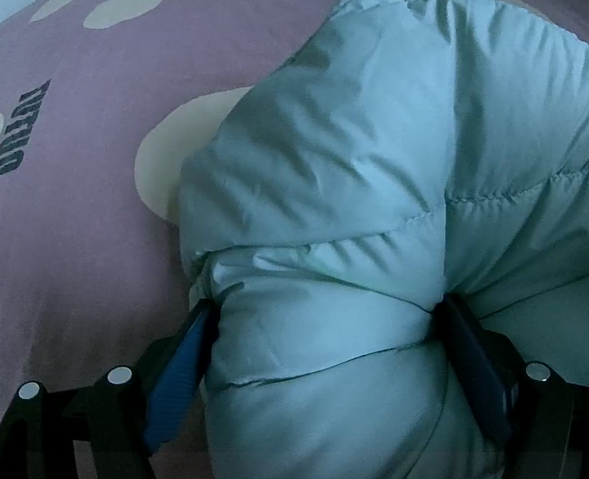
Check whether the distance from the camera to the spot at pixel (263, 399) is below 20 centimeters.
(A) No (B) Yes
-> (B) Yes
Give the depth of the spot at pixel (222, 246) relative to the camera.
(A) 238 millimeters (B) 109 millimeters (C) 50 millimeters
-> (B) 109 millimeters
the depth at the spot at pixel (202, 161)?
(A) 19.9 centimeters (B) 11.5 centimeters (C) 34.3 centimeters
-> (B) 11.5 centimeters
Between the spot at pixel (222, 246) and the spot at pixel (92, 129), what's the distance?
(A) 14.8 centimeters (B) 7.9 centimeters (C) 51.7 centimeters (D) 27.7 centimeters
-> (A) 14.8 centimeters
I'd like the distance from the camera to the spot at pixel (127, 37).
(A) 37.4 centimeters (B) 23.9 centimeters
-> (B) 23.9 centimeters
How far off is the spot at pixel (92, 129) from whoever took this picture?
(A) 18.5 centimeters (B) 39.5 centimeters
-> (A) 18.5 centimeters
